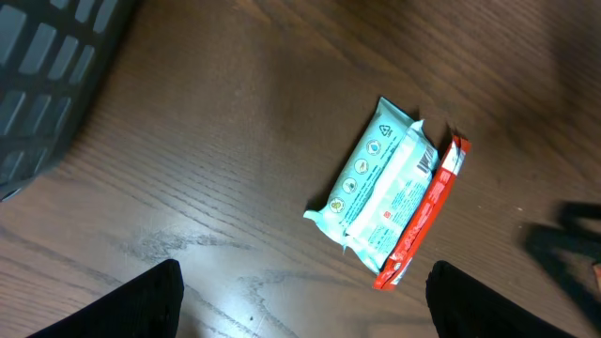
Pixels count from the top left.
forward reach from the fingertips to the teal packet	6 inches
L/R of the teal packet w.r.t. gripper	Right
